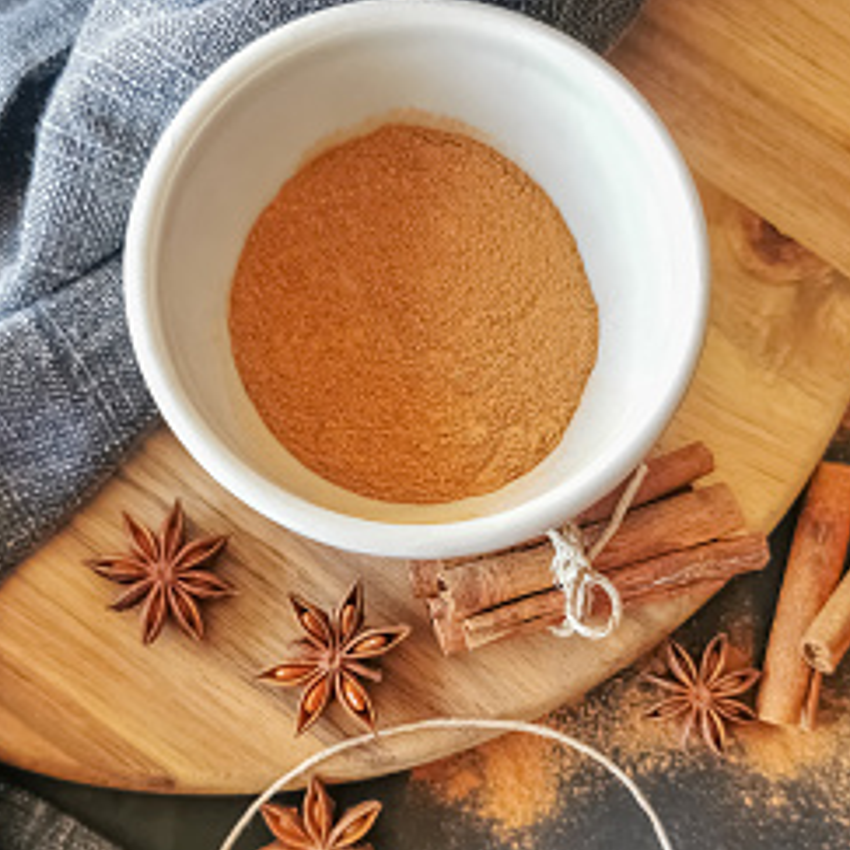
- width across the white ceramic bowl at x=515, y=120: 10 centimetres
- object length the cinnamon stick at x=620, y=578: 7 centimetres
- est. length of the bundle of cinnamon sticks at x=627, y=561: 7 centimetres
